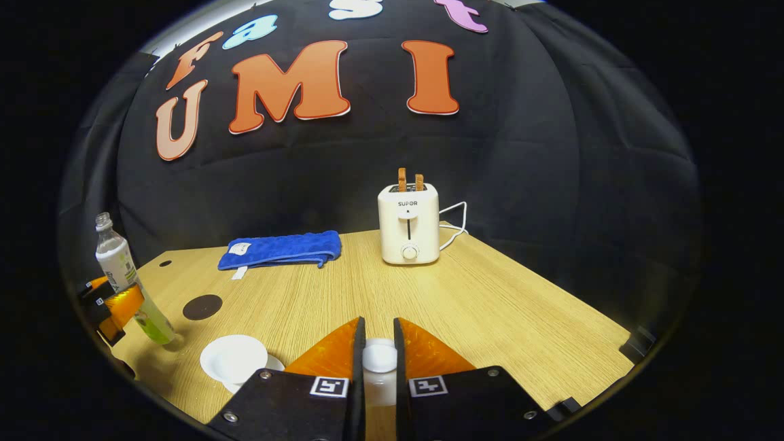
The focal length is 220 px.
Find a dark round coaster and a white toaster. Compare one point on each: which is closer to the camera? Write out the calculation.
Dark round coaster: at (203, 306), depth: about 31.0 cm
White toaster: at (405, 207), depth: about 42.2 cm
Depths: 31.0 < 42.2
Closer to the camera: dark round coaster
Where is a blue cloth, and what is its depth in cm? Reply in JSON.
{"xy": [300, 248], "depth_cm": 54.8}
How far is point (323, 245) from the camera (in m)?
0.563
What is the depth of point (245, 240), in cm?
64.5
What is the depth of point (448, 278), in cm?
38.6
